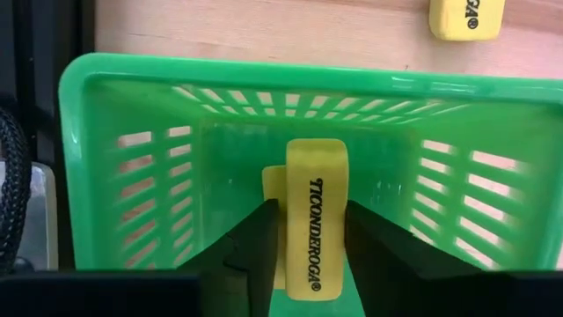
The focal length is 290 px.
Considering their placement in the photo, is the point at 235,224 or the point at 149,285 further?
the point at 235,224

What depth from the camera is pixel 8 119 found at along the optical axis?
9.6 centimetres

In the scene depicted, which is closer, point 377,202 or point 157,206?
point 157,206

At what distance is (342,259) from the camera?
3.85 inches

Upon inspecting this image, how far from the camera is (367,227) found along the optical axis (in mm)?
81

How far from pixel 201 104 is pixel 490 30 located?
0.105 meters

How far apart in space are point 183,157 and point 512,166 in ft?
0.336

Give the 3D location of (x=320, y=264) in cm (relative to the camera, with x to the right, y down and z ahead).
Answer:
(1.3, 3.5, 9.7)

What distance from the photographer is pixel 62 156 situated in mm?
103

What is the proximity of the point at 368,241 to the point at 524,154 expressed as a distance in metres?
0.045

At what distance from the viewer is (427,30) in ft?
0.367

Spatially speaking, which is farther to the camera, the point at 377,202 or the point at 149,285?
the point at 377,202

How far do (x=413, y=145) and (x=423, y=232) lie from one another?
0.035 metres

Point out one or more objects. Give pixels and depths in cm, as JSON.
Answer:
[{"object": "green basket", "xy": [105, 105], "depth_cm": 6.5}]

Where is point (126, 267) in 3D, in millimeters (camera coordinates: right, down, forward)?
(-43, 29, 78)

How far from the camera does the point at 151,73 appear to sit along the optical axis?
0.188 feet

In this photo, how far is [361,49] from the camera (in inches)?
4.46

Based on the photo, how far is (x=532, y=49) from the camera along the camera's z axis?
0.113 metres
